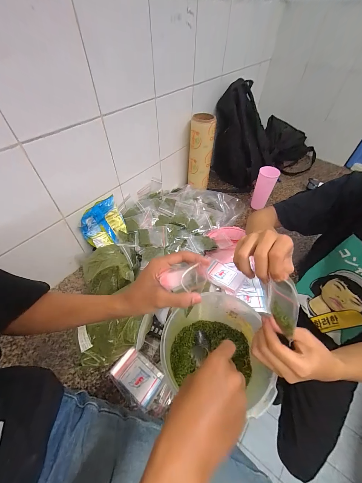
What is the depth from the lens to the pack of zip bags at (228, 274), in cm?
62.6
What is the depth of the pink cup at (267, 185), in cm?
79.6
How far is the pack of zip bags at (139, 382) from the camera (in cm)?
47.1
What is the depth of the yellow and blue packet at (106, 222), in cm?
63.3
